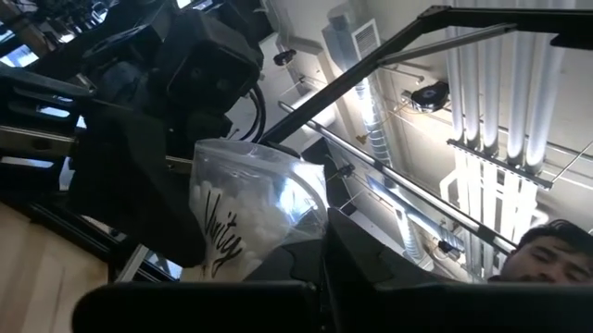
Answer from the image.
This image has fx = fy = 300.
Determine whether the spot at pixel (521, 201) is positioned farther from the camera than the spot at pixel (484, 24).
yes
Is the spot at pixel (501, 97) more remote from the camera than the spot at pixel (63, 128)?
yes
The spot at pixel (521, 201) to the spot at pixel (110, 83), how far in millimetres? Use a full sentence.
The spot at pixel (521, 201) and the spot at pixel (110, 83) sit about 2666 mm from each other.
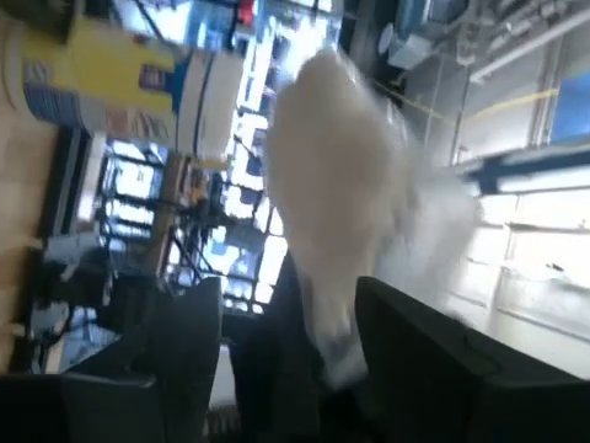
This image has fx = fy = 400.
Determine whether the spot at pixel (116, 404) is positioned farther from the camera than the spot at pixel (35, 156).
no
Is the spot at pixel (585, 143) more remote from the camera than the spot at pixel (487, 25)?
no
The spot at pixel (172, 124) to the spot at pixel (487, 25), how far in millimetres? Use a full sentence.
The spot at pixel (172, 124) and the spot at pixel (487, 25) sit about 4376 mm from each other.
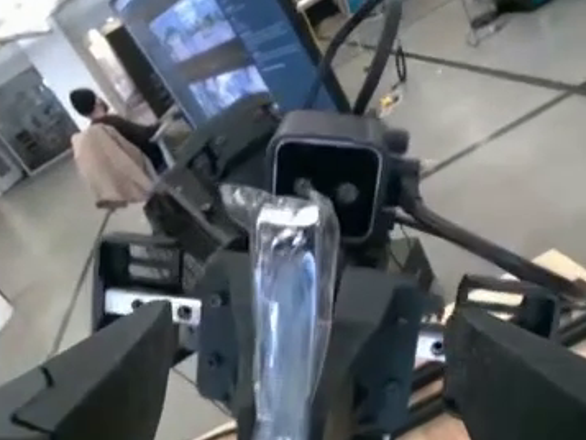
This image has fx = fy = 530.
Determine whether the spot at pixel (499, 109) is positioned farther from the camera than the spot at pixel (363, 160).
yes
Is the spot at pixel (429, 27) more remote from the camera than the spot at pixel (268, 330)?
yes
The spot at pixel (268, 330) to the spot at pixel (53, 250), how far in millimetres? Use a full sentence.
The spot at pixel (268, 330) and the spot at pixel (53, 250) sit about 5441 mm from each other.
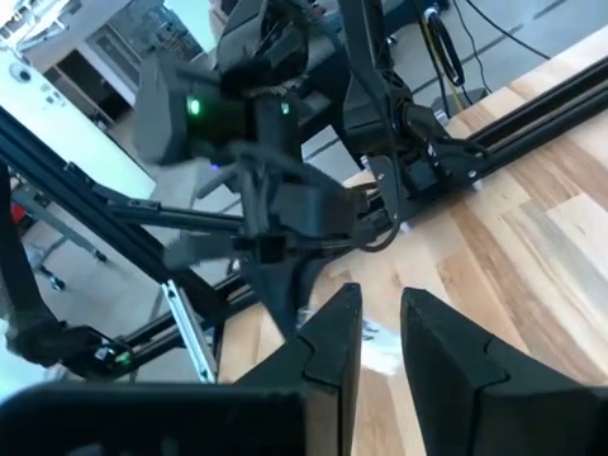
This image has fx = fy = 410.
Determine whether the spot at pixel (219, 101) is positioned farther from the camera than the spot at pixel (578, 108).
no
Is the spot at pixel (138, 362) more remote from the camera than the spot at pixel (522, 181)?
yes
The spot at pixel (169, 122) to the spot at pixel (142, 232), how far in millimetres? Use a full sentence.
The spot at pixel (169, 122) and the spot at pixel (142, 232) sit about 305 mm from each other.
